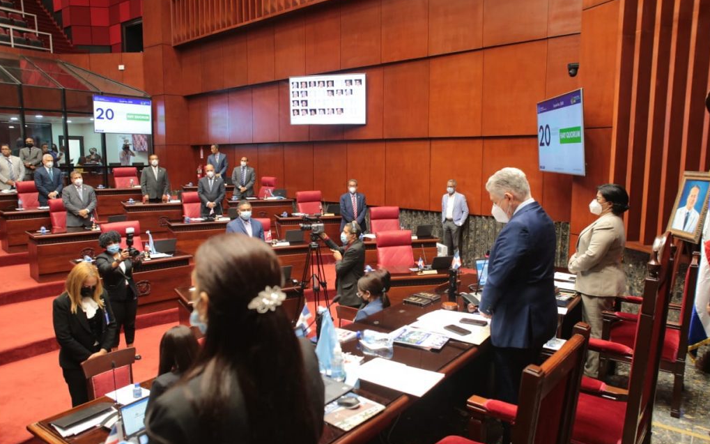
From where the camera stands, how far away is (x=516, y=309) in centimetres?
255

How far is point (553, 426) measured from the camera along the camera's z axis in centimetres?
156

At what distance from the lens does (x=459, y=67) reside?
8.16 meters

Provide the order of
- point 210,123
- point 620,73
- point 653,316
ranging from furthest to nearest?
point 210,123 → point 620,73 → point 653,316

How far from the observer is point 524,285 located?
8.37 feet

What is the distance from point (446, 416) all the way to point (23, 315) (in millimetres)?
4791

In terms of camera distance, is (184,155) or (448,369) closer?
(448,369)

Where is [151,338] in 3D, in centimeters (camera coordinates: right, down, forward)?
(-217, 124, 532)

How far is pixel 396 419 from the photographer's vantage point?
114 inches

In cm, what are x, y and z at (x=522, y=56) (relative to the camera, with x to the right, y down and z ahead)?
(248, -244, 739)

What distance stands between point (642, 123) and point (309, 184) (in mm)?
6996

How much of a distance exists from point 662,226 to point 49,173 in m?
8.75

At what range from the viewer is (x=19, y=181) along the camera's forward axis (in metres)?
8.91

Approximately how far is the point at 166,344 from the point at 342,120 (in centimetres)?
797

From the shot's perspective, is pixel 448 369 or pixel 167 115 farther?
pixel 167 115

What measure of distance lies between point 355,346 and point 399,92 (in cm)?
711

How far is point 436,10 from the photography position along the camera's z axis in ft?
27.5

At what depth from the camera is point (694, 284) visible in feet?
9.81

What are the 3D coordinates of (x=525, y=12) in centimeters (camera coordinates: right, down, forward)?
(249, -306, 732)

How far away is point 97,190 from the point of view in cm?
982

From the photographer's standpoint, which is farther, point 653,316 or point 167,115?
point 167,115

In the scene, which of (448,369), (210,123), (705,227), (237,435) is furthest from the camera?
(210,123)

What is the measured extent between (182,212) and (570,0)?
708cm
